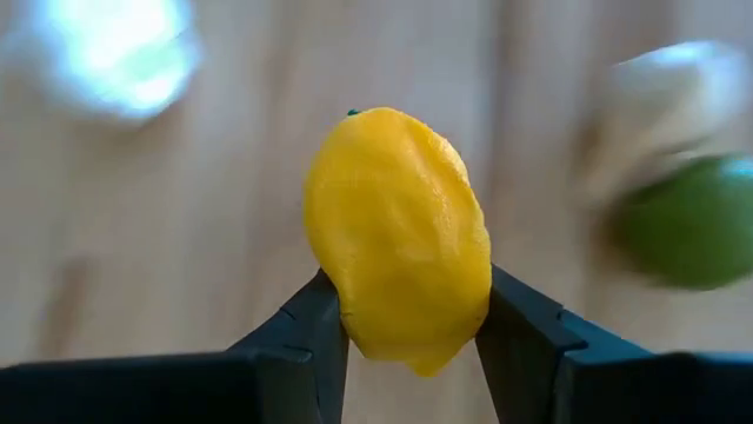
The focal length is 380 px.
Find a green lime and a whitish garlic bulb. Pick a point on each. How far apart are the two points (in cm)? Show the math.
Green lime: pixel (684, 219), depth ≈ 12.7 cm
Whitish garlic bulb: pixel (675, 95), depth ≈ 12.9 cm
Offset across the image ≈ 4.2 cm
Depth offset = 12.9 - 12.7 = 0.2 cm
Distance = sqrt(offset across the image^2 + depth offset^2) = sqrt(4.2^2 + 0.2^2) = 4.2 cm
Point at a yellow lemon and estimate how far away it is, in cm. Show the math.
Location: (398, 236)
Opposite edges: (351, 115), (449, 359)
Size in the image = sqrt((449 - 351)^2 + (359 - 115)^2) = 263 px
Physical size ≈ 6.3 cm
Depth = focal length * physical size / size in the image = 380 * 6.3 / 263 = 9.1 cm
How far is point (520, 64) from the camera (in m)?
0.172
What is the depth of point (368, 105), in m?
0.170
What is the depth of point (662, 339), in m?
0.156
